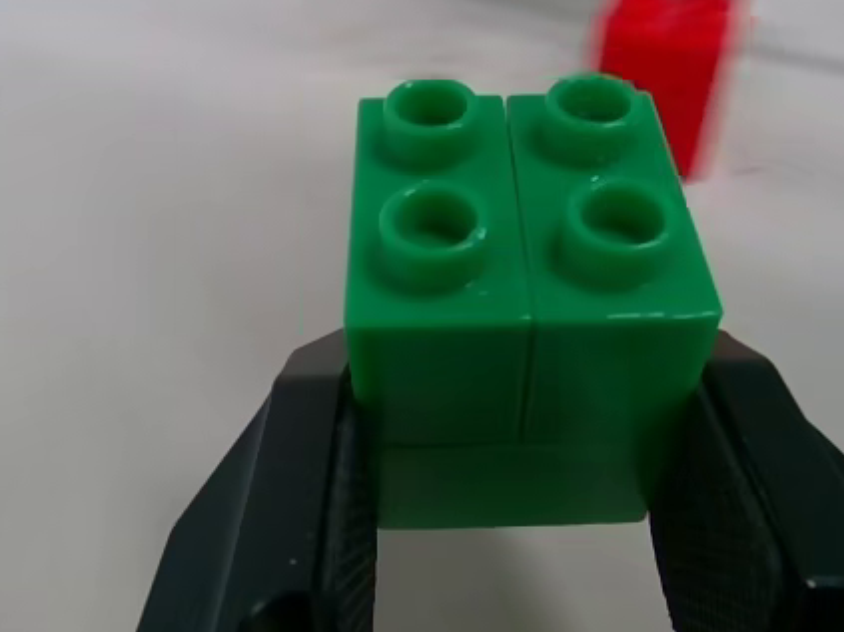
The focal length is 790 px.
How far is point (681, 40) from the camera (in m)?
0.182
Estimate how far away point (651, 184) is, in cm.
8.1
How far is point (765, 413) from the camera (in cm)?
7.1
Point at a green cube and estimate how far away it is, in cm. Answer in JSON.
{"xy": [541, 292], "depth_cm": 7.2}
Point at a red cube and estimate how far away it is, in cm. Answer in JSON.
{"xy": [669, 58], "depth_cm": 18.4}
